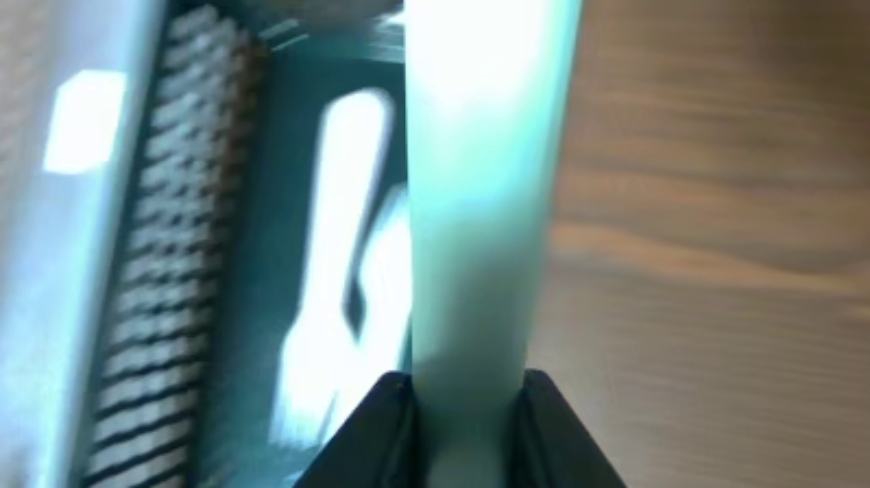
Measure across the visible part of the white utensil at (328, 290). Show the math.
Actual size ~ 16.5 cm
Opposite edges: (302, 446), (363, 90)
Size in the image = sqrt((363 - 302)**2 + (446 - 90)**2) = 361 px
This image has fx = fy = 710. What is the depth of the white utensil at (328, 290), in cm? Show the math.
Depth = focal length * actual size / size in the image = 710 * 16.5 / 361 = 32.5 cm
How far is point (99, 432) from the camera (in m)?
0.26
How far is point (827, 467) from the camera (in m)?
0.29
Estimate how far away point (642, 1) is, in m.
0.33
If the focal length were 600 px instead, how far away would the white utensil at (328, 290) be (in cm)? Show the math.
Depth = focal length * actual size / size in the image = 600 * 16.5 / 361 = 27.4 cm
